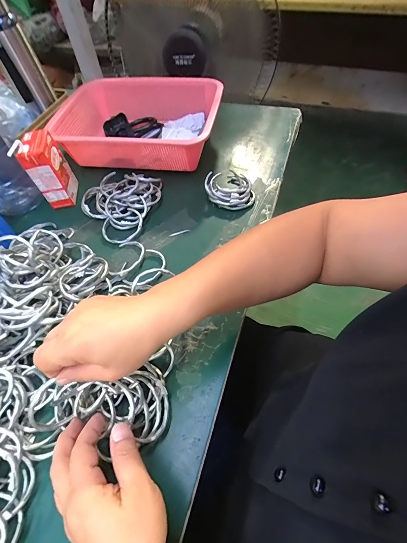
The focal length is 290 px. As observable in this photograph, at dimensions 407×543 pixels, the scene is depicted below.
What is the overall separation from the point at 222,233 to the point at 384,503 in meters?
0.348

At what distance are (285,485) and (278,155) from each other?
1.625ft

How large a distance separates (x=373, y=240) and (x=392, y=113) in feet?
6.249

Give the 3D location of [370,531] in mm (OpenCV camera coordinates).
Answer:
(90, 141, 155)

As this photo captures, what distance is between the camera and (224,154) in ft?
1.816

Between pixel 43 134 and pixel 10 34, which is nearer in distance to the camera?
pixel 43 134

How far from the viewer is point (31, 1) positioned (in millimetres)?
1467

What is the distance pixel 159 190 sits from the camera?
0.489 metres

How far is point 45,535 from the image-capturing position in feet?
0.876

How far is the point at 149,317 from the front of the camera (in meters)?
0.241

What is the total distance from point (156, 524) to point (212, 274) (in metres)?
0.194

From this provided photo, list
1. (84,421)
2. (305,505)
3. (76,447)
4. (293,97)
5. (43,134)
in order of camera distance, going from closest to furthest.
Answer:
(305,505), (76,447), (84,421), (43,134), (293,97)

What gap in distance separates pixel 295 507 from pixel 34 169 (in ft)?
1.681

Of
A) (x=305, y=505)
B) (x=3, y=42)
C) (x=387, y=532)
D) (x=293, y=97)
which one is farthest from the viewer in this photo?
(x=293, y=97)

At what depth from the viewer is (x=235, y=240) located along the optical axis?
29.4 cm

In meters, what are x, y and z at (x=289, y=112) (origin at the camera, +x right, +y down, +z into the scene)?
(0.178, -0.328, 0.592)

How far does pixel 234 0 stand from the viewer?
0.575 m

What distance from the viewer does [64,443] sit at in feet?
0.834

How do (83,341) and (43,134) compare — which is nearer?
(83,341)

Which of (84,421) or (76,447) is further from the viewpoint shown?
(84,421)

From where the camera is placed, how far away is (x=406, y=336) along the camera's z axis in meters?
0.198

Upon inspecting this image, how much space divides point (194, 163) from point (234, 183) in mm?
78

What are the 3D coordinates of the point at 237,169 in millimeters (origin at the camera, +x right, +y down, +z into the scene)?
(62, -186, 525)
